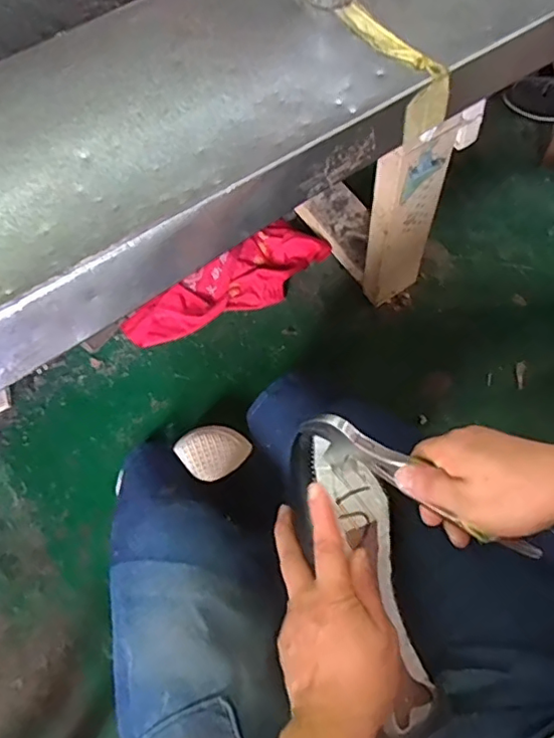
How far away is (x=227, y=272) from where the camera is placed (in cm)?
115.6

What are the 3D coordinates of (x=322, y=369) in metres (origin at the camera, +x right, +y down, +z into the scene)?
(0.087, 0.000, 1.107)

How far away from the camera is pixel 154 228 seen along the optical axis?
1.306 ft

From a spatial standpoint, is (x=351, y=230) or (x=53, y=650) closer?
(x=53, y=650)

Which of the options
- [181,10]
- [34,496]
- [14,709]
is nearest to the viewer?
[181,10]

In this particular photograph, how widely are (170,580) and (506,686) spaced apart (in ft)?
0.832

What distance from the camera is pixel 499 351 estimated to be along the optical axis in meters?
1.084

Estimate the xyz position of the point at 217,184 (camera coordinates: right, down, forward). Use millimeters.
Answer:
(-42, -131, 409)

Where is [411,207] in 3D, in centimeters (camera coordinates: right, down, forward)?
(20.2, -24.2, 85.4)

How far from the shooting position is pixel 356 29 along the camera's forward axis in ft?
1.508

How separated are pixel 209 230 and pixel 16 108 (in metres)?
0.185

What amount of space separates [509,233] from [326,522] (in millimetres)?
944

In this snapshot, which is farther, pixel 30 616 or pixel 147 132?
pixel 30 616

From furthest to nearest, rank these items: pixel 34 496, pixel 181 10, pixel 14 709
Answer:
pixel 34 496 > pixel 14 709 > pixel 181 10

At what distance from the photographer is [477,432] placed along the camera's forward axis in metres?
0.403

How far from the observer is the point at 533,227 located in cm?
116.9

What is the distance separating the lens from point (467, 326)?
1.110m

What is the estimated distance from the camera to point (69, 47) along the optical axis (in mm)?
473

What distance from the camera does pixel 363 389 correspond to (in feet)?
3.543

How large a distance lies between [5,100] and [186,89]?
142mm

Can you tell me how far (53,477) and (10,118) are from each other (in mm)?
747

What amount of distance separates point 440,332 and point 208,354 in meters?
0.449

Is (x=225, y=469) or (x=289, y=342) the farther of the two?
(x=289, y=342)
